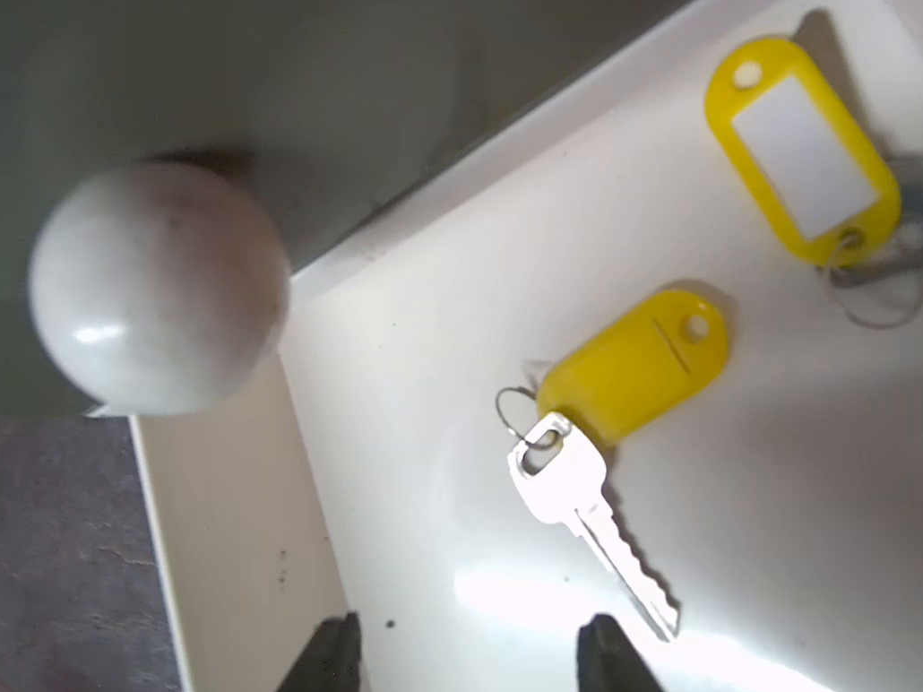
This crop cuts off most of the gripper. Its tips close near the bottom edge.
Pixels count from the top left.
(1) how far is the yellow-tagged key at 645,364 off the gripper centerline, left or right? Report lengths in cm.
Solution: 4.2 cm to the right or so.
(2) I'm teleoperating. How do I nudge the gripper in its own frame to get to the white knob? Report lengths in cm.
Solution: 3.3 cm to the left, 6.3 cm up and 0.3 cm back, gripper frame.
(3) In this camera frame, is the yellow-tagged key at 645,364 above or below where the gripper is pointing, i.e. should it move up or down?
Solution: It's up.
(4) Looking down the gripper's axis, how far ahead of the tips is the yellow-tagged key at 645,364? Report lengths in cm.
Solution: About 5.7 cm, forward only.
